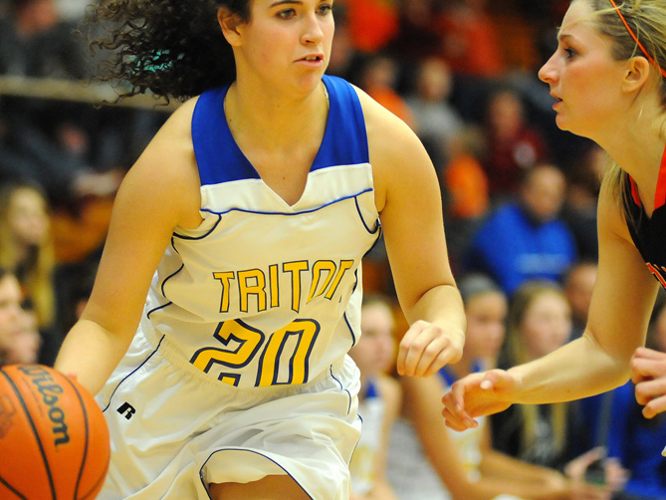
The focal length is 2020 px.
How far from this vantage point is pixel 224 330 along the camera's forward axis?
5.42m

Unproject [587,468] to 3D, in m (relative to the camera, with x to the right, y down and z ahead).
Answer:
(1.14, 0.98, 9.08)

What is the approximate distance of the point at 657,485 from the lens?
10.2 m

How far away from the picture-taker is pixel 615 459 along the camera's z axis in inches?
390

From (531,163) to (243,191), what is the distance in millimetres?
12665

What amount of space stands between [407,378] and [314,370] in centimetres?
378

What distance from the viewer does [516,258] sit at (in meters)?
14.5

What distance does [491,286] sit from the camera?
10.8 metres

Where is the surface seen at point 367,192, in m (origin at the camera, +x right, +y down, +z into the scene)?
(0.09, -0.15, 5.33)

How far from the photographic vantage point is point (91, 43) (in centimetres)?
617

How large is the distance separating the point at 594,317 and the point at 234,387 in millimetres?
1036

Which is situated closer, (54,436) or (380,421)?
(54,436)

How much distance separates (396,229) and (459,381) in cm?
47

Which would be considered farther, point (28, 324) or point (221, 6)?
point (28, 324)

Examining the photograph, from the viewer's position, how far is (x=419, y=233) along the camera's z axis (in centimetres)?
550

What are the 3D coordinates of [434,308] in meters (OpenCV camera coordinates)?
(0.27, 0.15, 5.38)

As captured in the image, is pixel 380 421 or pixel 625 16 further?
pixel 380 421

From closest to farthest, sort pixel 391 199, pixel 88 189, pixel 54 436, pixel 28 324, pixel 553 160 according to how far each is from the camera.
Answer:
pixel 54 436 < pixel 391 199 < pixel 28 324 < pixel 88 189 < pixel 553 160

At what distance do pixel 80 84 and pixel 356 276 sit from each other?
9.18 metres

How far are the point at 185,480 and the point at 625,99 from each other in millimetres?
1593

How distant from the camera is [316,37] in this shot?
16.5ft

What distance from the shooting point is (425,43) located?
65.8 feet

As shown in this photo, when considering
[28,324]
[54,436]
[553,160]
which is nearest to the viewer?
[54,436]
